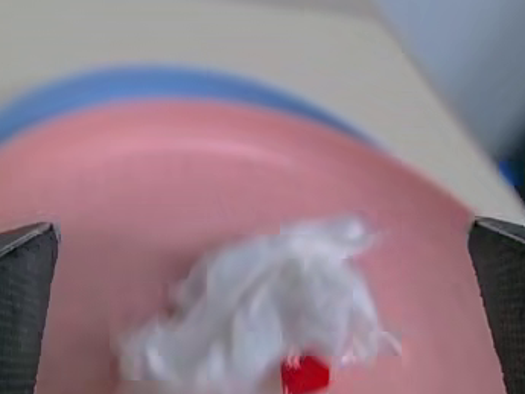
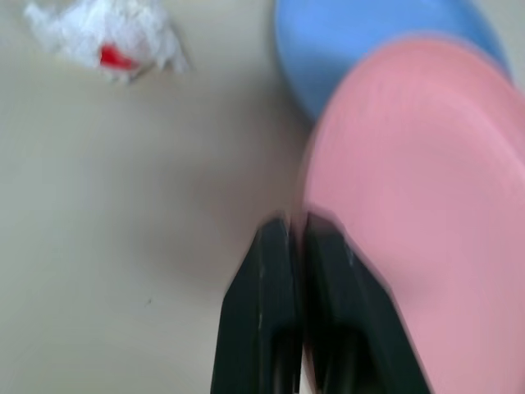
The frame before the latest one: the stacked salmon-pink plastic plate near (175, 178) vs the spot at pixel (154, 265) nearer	The spot at pixel (154, 265).
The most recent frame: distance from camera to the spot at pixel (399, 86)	14.6 centimetres.
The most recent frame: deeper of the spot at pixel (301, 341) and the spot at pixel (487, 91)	The spot at pixel (487, 91).
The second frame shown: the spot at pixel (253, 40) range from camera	22.9 centimetres.
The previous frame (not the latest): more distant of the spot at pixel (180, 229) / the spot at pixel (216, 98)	The spot at pixel (216, 98).
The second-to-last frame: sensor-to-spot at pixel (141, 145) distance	22.8 centimetres.
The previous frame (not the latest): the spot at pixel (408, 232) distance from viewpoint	23.6 centimetres.
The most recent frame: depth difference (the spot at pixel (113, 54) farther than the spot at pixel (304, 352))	10.7 centimetres.
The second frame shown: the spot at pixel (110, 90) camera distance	19.5 centimetres.
